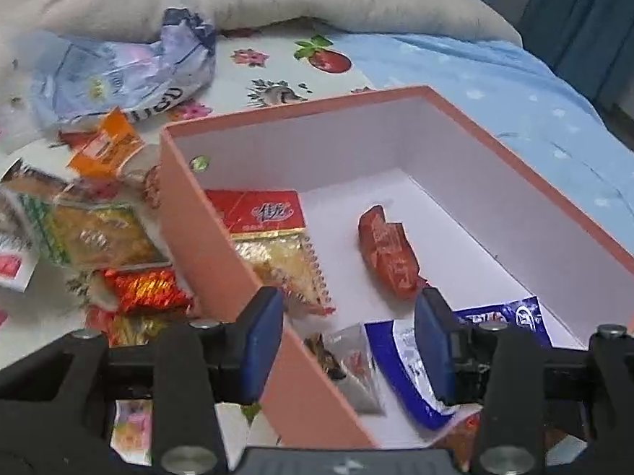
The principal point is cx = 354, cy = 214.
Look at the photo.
quick one: x, y, z of the small red packet from the camera in millimeters? axes x right, y down, z forward. (34, 70, 495)
